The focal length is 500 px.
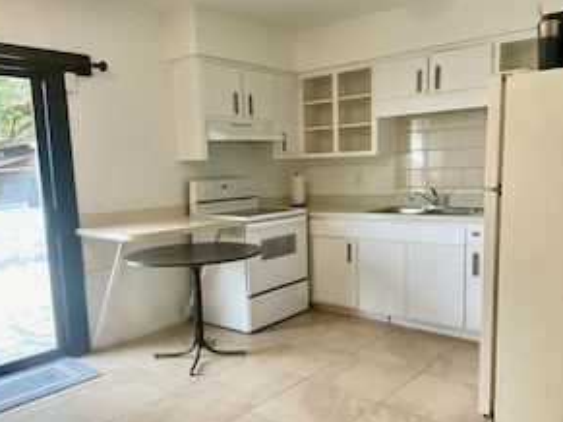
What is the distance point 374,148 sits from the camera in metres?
4.06

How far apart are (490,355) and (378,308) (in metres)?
1.58

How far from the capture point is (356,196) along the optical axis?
4.46 m

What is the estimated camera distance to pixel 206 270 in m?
3.87

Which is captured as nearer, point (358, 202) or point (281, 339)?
point (281, 339)

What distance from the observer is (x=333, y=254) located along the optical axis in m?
4.06

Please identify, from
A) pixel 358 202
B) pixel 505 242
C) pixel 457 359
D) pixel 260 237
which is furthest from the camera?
pixel 358 202

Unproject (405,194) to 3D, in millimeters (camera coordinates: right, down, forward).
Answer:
(1023, -117, 4172)

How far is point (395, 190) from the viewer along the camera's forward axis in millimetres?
4213

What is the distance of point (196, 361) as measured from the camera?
312 centimetres

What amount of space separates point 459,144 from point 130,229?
2.49 meters

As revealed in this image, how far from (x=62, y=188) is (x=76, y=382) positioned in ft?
3.98

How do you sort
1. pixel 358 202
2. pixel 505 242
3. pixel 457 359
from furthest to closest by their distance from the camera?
pixel 358 202 → pixel 457 359 → pixel 505 242

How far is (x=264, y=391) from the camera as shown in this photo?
107 inches

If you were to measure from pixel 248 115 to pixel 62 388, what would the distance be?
2369mm

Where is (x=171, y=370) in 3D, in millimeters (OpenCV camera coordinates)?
(-679, 997, 3055)

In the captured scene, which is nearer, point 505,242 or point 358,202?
point 505,242

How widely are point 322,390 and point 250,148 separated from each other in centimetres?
239

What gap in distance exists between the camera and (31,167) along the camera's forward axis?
3.23 metres

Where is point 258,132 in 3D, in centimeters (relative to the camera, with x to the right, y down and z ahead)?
(-19, -62, 415)

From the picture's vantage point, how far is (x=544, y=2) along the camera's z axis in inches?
126

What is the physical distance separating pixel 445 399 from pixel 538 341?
68 centimetres
